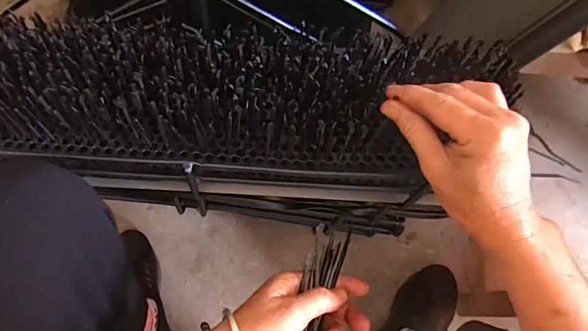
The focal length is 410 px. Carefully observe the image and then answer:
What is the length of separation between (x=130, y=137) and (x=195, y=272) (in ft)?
1.459

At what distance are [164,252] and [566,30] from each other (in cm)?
67.7

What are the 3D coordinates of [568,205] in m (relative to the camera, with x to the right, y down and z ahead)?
(0.534, 0.081, 0.879)

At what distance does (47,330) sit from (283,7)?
27.29 inches

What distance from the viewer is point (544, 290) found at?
27.4 centimetres

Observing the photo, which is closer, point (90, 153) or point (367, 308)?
point (90, 153)

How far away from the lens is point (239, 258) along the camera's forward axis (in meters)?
0.772

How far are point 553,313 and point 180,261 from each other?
0.621m

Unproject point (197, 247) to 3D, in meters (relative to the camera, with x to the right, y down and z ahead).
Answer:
(-0.185, 0.156, 0.770)

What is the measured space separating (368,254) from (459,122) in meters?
0.518

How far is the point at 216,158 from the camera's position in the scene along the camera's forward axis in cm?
38.0

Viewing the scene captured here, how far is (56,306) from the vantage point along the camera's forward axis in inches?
11.66

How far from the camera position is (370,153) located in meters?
0.404

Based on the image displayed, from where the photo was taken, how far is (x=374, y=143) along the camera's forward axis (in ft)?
1.332

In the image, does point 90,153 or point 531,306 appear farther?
point 90,153

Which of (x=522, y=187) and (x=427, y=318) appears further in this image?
(x=427, y=318)

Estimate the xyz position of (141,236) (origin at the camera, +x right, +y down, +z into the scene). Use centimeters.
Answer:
(-28.1, 13.0, 73.1)

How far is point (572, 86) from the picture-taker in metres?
0.982

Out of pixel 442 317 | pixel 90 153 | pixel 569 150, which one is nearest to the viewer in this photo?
pixel 90 153

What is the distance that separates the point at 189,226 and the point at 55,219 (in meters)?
0.475

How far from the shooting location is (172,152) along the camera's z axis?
1.252 feet

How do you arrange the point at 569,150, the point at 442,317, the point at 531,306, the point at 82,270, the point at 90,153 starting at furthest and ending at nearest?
the point at 569,150, the point at 442,317, the point at 90,153, the point at 82,270, the point at 531,306

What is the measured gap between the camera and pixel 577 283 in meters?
0.281
